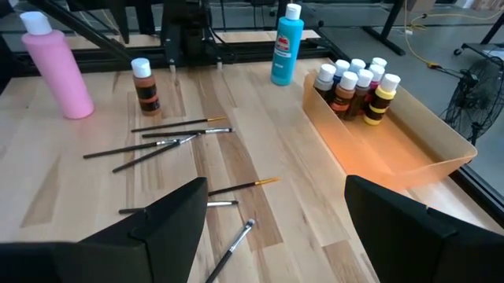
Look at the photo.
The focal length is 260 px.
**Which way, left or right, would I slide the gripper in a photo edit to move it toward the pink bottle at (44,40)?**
left

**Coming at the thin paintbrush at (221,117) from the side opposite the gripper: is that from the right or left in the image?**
left

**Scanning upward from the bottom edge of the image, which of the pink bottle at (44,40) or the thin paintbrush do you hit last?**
the pink bottle

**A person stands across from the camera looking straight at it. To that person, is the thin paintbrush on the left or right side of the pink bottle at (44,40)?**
left

